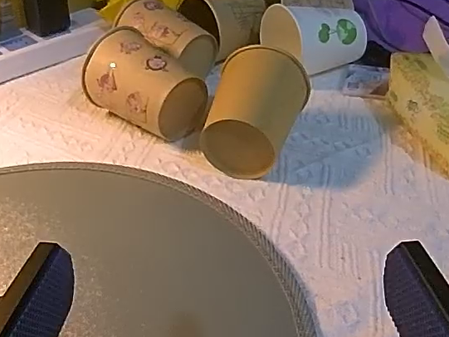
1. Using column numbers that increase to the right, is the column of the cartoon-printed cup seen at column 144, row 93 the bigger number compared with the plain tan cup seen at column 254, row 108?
no
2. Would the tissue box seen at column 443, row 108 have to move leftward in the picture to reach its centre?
yes
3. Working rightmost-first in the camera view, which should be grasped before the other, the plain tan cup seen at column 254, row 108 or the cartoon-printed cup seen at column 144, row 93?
the plain tan cup
